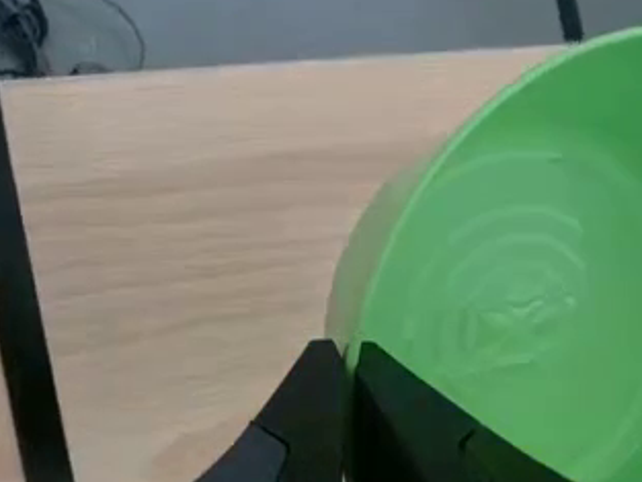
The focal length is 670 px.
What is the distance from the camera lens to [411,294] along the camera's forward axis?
0.144 metres

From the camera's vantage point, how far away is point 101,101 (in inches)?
7.93

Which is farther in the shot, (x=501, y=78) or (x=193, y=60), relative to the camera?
(x=193, y=60)

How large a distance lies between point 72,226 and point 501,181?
0.122 m

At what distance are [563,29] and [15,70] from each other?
4.152 feet

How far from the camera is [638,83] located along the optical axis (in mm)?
126

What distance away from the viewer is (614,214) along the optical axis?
15.5cm

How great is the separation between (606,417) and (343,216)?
0.107 m

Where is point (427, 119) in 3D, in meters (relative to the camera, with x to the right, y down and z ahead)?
(0.039, -0.045, 0.253)

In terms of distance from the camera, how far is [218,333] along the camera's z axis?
0.684 ft

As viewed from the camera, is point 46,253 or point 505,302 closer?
point 505,302

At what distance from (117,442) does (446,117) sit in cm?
16.4

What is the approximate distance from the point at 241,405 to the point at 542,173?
0.384ft

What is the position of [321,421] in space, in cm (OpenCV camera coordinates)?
(0.0, 2.0, 7.5)

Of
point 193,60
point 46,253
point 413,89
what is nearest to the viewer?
point 46,253

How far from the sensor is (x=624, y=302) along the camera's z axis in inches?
6.31

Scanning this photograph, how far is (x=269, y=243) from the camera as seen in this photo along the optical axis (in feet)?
0.722

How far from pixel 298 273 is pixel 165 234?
46 millimetres

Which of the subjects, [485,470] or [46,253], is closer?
[485,470]

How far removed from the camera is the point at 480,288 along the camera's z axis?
150mm

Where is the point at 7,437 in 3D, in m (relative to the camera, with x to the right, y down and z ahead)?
(-0.151, 0.095, 0.307)

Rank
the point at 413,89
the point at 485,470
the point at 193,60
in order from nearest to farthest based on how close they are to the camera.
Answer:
the point at 485,470, the point at 413,89, the point at 193,60

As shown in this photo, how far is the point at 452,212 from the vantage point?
0.143m
